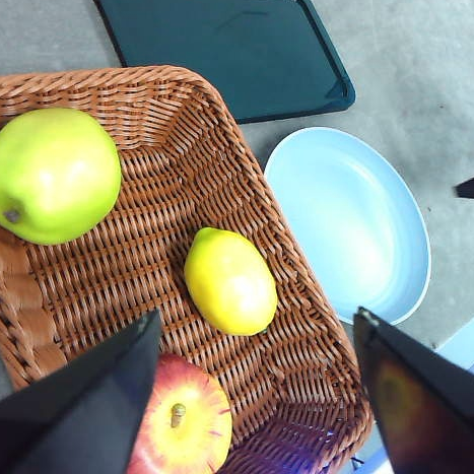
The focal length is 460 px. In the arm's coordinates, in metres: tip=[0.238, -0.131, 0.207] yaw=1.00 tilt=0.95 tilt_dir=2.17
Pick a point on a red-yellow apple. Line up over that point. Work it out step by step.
Red-yellow apple: pixel (181, 427)
Where the gripper would land: (105, 408)
Gap right in the picture ≈ 0.022 m
Gap up in the picture ≈ -0.016 m
Picture right, in the arm's axes = (cos(yaw), sin(yaw)) = (cos(1.00), sin(1.00)) = (0.540, 0.841)
Picture up, in the arm's axes = (-sin(yaw), cos(yaw)) = (-0.841, 0.540)
Move = gap right × picture right + gap up × picture up = 0.022 × (0.540, 0.841) + (-0.016) × (-0.841, 0.540) = (0.025, 0.010) m
New position = tip + move = (0.238, -0.131) + (0.025, 0.010) = (0.263, -0.121) m
Distance to move = √(0.025² + 0.010²) = 0.027 m
Already lined up (within 0.02 m)? 0.027 ≥ 0.02, so no
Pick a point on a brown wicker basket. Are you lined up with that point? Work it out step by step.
Brown wicker basket: pixel (179, 180)
Where the gripper would land: (105, 408)
Gap right in the picture ≈ 0.028 m
Gap up in the picture ≈ 0.173 m
Picture right, in the arm's axes = (cos(yaw), sin(yaw)) = (cos(1.00), sin(1.00)) = (0.540, 0.841)
Picture up, in the arm's axes = (-sin(yaw), cos(yaw)) = (-0.841, 0.540)
Move = gap right × picture right + gap up × picture up = 0.028 × (0.540, 0.841) + 0.173 × (-0.841, 0.540) = (-0.130, 0.117) m
New position = tip + move = (0.238, -0.131) + (-0.130, 0.117) = (0.108, -0.014) m
Distance to move = √((-0.130)² + 0.117²) = 0.175 m
Lined up (within 0.02 m)? 0.175 ≥ 0.02, so no
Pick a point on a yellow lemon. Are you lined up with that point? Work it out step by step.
Yellow lemon: pixel (230, 280)
Where the gripper would land: (105, 408)
Gap right in the picture ≈ 0.053 m
Gap up in the picture ≈ 0.072 m
Picture right, in the arm's axes = (cos(yaw), sin(yaw)) = (cos(1.00), sin(1.00)) = (0.540, 0.841)
Picture up, in the arm's axes = (-sin(yaw), cos(yaw)) = (-0.841, 0.540)
Move = gap right × picture right + gap up × picture up = 0.053 × (0.540, 0.841) + 0.072 × (-0.841, 0.540) = (-0.032, 0.083) m
New position = tip + move = (0.238, -0.131) + (-0.032, 0.083) = (0.206, -0.048) m
Distance to move = √((-0.032)² + 0.083²) = 0.089 m
Lined up (within 0.02 m)? 0.089 ≥ 0.02, so no
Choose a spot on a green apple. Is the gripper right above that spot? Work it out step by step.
Green apple: pixel (51, 176)
Where the gripper would land: (105, 408)
Gap right in the picture ≈ -0.062 m
Gap up in the picture ≈ 0.104 m
Picture right, in the arm's axes = (cos(yaw), sin(yaw)) = (cos(1.00), sin(1.00)) = (0.540, 0.841)
Picture up, in the arm's axes = (-sin(yaw), cos(yaw)) = (-0.841, 0.540)
Move = gap right × picture right + gap up × picture up = -0.062 × (0.540, 0.841) + 0.104 × (-0.841, 0.540) = (-0.121, 0.004) m
New position = tip + move = (0.238, -0.131) + (-0.121, 0.004) = (0.117, -0.127) m
Distance to move = √((-0.121)² + 0.004²) = 0.121 m
Lined up (within 0.02 m)? 0.121 ≥ 0.02, so no
